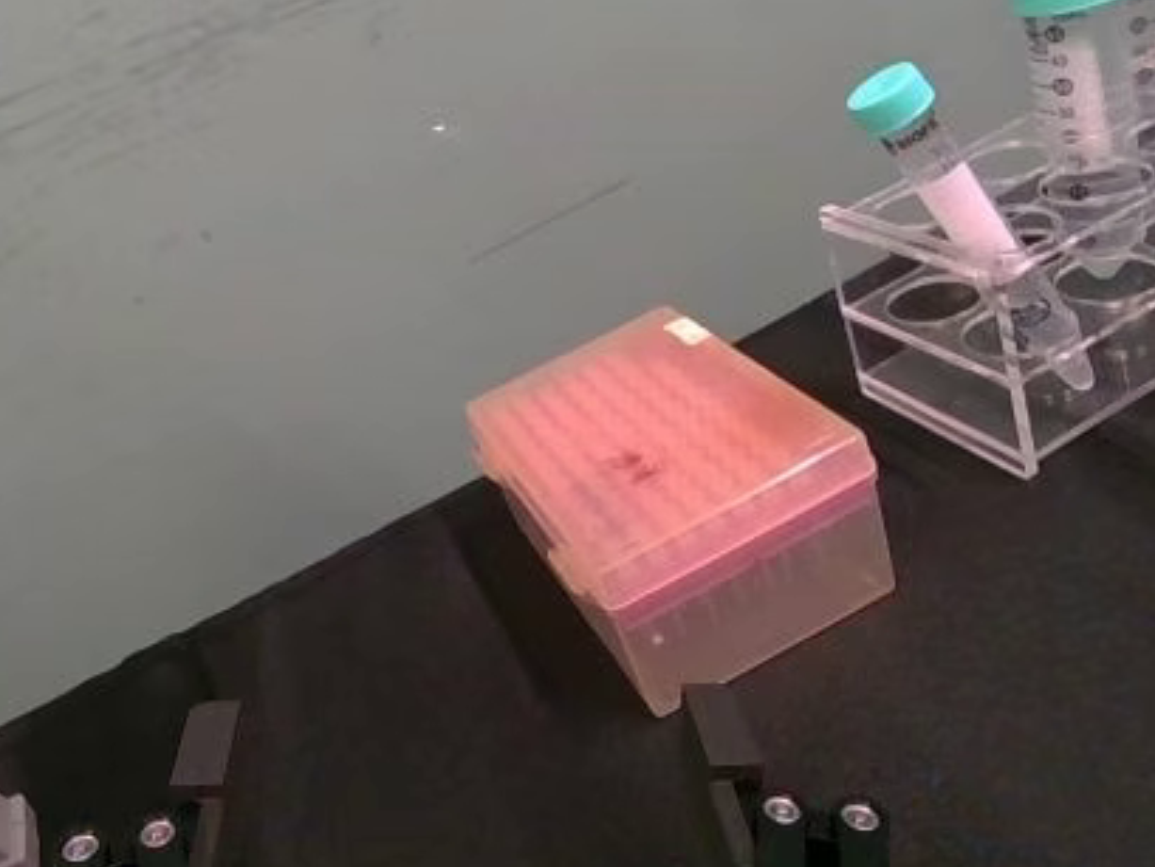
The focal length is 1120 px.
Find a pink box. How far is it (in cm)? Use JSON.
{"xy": [701, 506], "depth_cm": 29.9}
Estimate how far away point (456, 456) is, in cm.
77.5
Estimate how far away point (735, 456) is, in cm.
31.2
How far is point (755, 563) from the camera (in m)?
0.298
